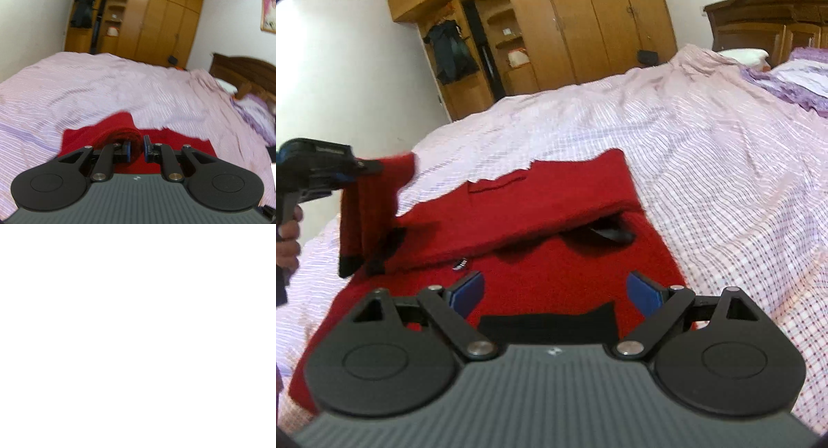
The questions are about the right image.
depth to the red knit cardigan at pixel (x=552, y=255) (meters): 0.25
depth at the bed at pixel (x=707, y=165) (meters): 0.30
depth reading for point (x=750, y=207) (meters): 0.22
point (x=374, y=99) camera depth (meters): 2.03
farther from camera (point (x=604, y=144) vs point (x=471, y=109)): point (x=471, y=109)
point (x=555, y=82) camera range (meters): 2.49
